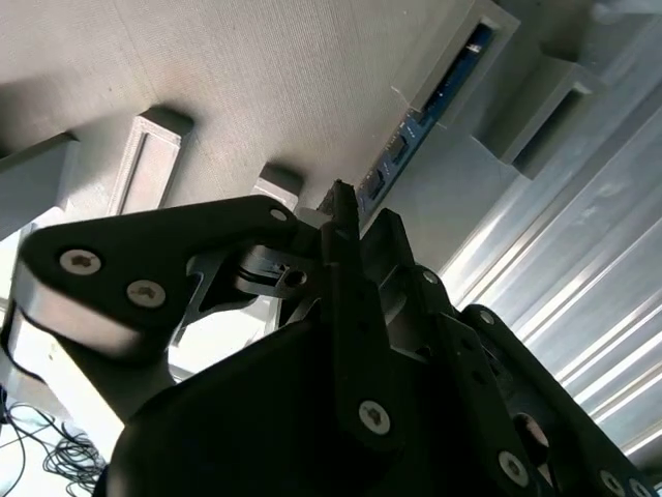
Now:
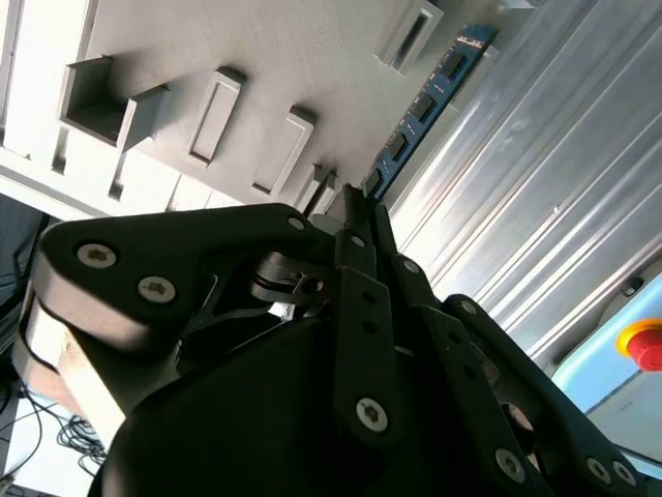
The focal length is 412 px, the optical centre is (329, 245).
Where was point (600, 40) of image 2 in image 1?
out of view
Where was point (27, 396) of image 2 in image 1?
[10, 421]
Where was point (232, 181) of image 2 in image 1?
hidden
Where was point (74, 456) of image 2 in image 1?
[62, 482]
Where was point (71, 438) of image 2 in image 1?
[58, 464]
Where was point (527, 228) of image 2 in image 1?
[604, 324]
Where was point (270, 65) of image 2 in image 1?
[230, 104]
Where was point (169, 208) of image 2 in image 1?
hidden
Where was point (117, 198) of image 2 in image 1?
hidden
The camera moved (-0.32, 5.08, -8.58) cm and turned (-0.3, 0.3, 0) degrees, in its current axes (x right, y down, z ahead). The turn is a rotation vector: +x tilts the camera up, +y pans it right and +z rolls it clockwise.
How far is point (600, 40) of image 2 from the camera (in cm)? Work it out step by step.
In image 1: out of view, so can't triangulate
Depth by eye ≈ 23.0 cm
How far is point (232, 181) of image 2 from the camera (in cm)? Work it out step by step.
In image 1: hidden, so can't triangulate
Depth by eye ≈ 27.3 cm
